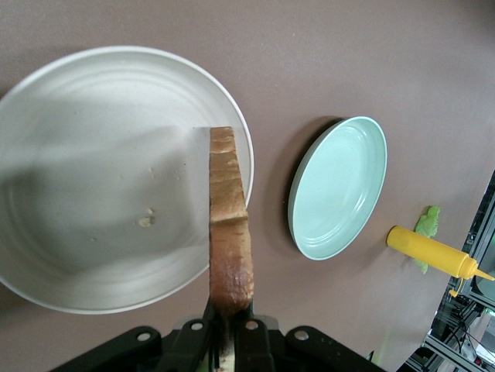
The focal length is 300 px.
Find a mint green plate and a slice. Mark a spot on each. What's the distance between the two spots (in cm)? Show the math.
Mint green plate: at (337, 184), depth ≈ 42.0 cm
Slice: at (230, 261), depth ≈ 11.9 cm
Gap in the image plane ≈ 13.5 cm
Depth gap = 42.0 - 11.9 = 30.1 cm
Total distance = √(gap in the image plane² + depth gap²) = √(13.5² + 30.1²) = 33.0 cm
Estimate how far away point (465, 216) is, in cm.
101.5
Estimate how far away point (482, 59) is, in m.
0.632
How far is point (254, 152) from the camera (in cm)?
30.9
